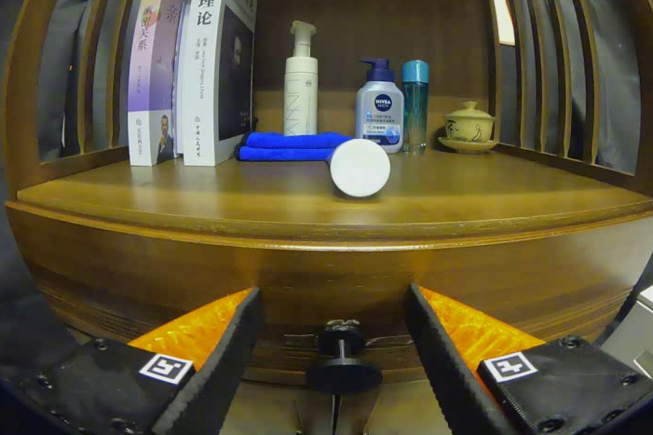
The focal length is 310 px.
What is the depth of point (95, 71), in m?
0.235
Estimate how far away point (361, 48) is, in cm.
44.4
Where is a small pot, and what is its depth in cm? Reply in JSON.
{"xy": [466, 124], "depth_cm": 38.4}
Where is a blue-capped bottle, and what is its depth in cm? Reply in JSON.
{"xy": [379, 98], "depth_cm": 35.9}
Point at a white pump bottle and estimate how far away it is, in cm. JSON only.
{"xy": [300, 84], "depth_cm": 36.0}
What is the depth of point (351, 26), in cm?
43.6
